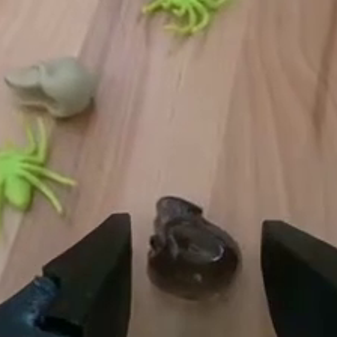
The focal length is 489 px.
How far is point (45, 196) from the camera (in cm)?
12.8
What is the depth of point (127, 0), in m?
0.153
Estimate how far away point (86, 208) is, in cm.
12.7
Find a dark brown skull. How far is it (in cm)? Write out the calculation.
Position in the image: (193, 249)
Edge pixels: (149, 240), (240, 259)
Size in pixels = √((240 − 149)² + (259 − 240)²) = 93 px
True size ≈ 2.2 cm
Depth = focal length × true size / size in pixels = 489 × 2.2 / 93 = 11.6 cm
